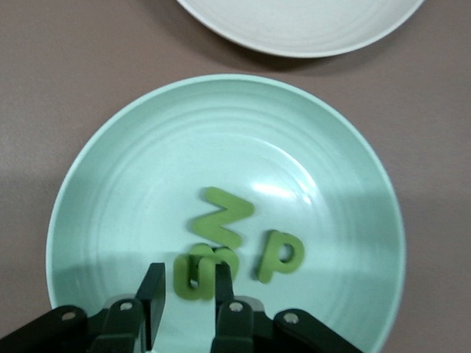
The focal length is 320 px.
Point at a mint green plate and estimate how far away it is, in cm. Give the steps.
Position in the image: (108, 184)
Edges: (49, 226), (400, 212)
Apparent span = √((400 - 49)² + (226 - 212)²) = 351 px
Physical span ≈ 19.5 cm
Depth = focal length · physical span / apparent span = 320 · 19.5 / 351 = 17.8 cm
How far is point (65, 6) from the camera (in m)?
0.197
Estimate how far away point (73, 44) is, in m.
0.196
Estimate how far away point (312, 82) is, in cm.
21.0
